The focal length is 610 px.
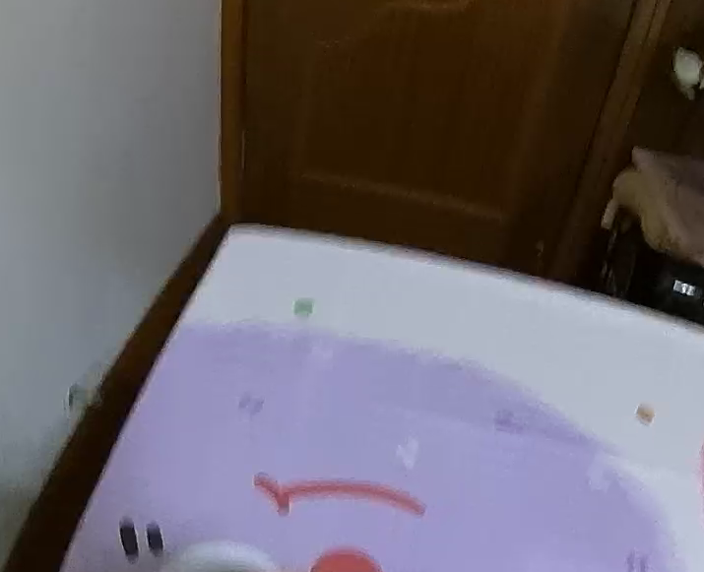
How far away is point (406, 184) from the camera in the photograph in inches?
58.51

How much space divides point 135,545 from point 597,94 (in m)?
1.303

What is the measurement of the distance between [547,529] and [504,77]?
1.182 m

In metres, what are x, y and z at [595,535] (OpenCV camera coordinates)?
(0.128, 0.124, 0.278)

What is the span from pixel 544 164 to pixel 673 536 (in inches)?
47.15

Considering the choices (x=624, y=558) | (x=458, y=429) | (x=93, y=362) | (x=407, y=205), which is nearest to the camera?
(x=624, y=558)

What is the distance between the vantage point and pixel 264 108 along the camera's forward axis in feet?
4.719

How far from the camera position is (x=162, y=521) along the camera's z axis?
10.26 inches

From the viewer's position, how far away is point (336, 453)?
0.994ft

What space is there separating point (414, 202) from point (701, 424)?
119.5 centimetres

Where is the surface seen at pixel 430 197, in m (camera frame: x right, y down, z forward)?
(0.191, -0.225, 1.493)

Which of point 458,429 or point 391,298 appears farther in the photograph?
point 391,298

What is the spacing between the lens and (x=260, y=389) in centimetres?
33.3

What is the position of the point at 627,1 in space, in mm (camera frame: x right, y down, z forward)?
(552, -641, 1093)

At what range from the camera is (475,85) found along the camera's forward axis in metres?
1.298

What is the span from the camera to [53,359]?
0.903 metres

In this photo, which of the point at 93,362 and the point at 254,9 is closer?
the point at 93,362

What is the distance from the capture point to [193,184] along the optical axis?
4.538ft

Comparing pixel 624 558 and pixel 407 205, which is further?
pixel 407 205

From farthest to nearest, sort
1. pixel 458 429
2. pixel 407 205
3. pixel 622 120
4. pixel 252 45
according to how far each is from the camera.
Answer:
pixel 407 205 > pixel 252 45 > pixel 622 120 > pixel 458 429

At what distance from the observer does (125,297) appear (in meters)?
1.141

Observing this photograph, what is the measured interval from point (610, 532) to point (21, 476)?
34.59 inches

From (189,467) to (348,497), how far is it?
3.21 inches
